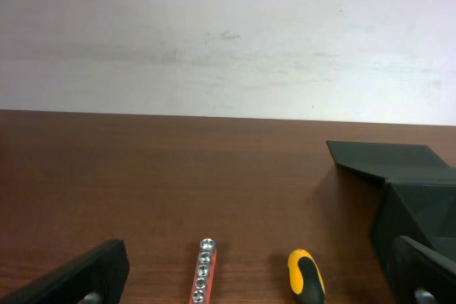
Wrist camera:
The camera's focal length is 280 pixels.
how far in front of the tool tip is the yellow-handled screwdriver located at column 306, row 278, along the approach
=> 10.1 centimeters.
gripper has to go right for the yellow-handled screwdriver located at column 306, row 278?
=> Yes.
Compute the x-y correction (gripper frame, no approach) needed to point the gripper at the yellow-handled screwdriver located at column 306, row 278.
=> Right 4.1 centimeters, down 13.4 centimeters.
